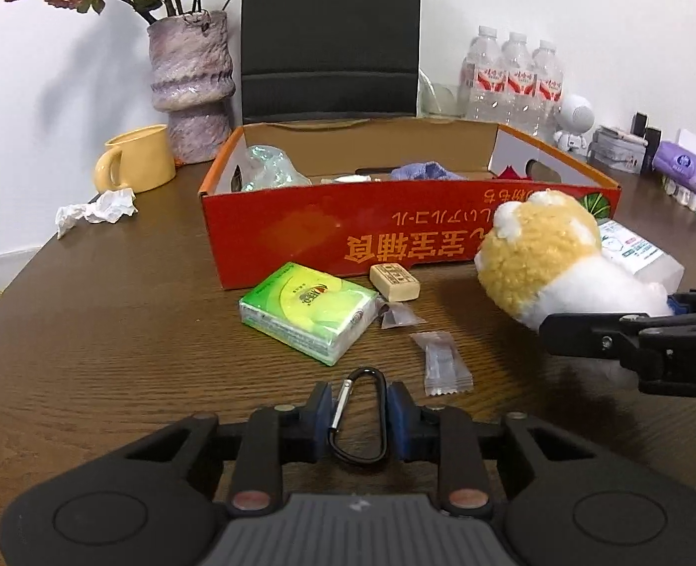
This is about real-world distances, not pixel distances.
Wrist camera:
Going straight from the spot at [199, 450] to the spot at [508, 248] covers 16 cm.
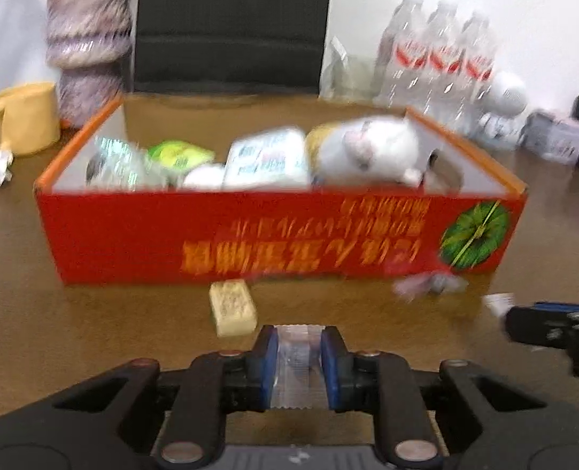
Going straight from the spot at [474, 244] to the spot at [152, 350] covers 23 cm.
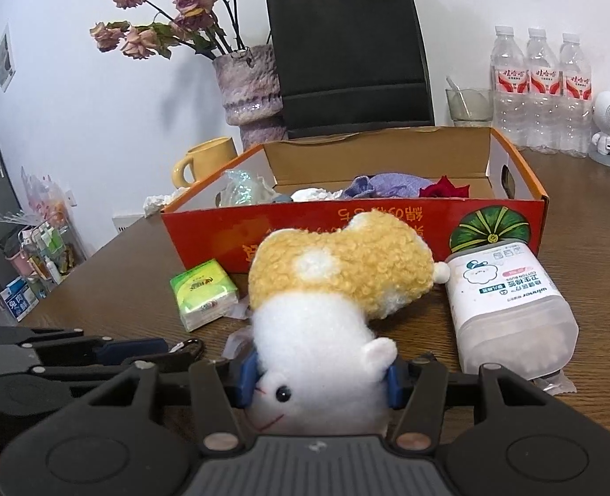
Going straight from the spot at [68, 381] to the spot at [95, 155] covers 127 cm.
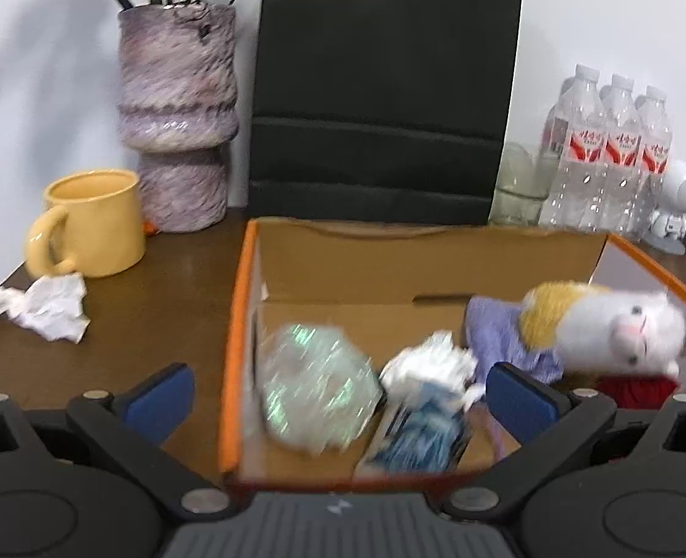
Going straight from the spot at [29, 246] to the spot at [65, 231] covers 4 cm.
